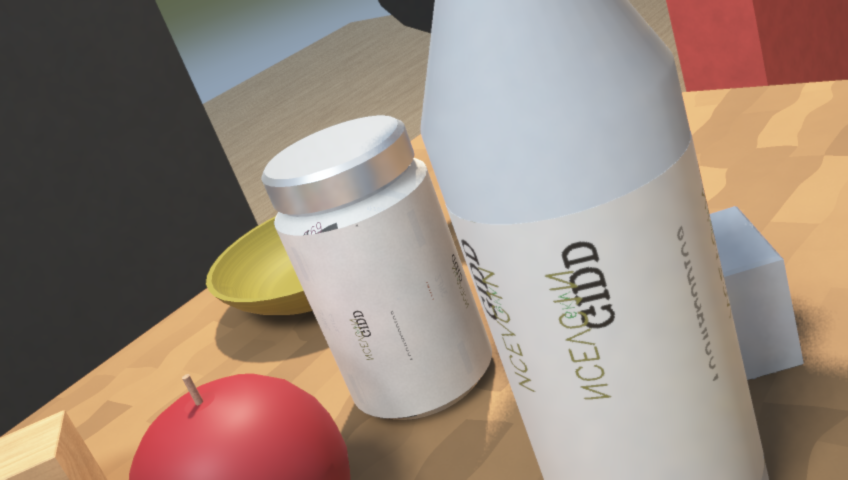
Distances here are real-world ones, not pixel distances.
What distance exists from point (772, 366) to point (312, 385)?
0.635ft

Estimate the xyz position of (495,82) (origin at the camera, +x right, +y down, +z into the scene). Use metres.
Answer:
(0.015, -0.033, 0.189)

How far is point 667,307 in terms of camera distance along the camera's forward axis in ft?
0.677

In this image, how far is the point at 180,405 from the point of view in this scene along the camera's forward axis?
282 millimetres

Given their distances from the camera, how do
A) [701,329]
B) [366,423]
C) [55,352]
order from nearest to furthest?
[701,329], [366,423], [55,352]

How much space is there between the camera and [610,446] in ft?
0.727

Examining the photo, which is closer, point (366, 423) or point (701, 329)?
point (701, 329)

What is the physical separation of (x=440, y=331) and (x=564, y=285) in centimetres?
13.3

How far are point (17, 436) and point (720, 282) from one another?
0.922ft

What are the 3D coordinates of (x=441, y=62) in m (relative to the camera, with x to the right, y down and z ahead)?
(0.004, -0.040, 0.199)

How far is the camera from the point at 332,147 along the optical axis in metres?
0.323

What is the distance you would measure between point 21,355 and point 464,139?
0.728 metres

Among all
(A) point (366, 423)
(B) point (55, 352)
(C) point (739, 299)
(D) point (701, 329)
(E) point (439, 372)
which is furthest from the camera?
(B) point (55, 352)

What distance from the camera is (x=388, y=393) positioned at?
33.7 centimetres

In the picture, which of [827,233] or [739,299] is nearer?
[739,299]

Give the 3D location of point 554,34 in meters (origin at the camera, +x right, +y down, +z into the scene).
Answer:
(0.027, -0.043, 0.186)

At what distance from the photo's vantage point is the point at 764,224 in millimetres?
389

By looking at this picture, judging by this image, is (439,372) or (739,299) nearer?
(739,299)

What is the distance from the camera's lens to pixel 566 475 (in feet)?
0.775

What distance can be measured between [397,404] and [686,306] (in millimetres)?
155

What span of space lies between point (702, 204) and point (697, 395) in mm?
47

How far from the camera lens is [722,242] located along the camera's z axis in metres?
0.302

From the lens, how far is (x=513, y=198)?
19.6 cm
